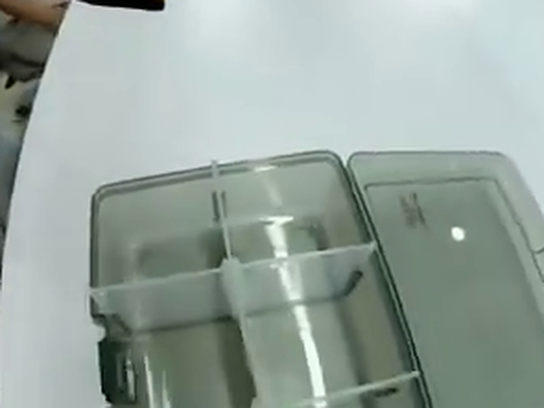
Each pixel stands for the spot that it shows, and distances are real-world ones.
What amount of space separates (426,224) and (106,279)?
0.152 meters

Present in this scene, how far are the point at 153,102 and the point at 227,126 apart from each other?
2.44 inches

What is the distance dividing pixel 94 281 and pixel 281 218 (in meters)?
0.105

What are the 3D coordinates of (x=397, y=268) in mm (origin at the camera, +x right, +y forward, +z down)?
(56, 166, 28)

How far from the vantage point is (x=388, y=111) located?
0.270 metres

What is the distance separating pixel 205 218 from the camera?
0.201 meters

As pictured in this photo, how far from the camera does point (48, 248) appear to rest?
199mm

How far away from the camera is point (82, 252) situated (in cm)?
19.9

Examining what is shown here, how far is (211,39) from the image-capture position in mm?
316

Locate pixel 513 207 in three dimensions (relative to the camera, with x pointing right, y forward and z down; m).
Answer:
(0.138, 0.193, -0.003)

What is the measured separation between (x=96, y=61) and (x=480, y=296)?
33.3cm

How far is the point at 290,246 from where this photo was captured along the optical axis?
0.663 feet

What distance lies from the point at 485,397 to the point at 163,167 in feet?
0.704

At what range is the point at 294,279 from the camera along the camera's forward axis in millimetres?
160

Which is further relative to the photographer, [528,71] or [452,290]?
[528,71]

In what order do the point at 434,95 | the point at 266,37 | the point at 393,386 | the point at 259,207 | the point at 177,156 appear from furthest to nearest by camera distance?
1. the point at 266,37
2. the point at 434,95
3. the point at 177,156
4. the point at 259,207
5. the point at 393,386

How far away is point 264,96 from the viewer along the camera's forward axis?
0.272m

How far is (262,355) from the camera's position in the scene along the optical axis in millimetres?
170

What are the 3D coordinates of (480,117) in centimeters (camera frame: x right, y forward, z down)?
(16.6, 27.7, -7.5)

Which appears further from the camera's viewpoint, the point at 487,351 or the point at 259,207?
the point at 259,207

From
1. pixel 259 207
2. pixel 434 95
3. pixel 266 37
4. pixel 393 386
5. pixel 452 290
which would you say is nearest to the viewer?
pixel 393 386

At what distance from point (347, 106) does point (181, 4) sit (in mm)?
218
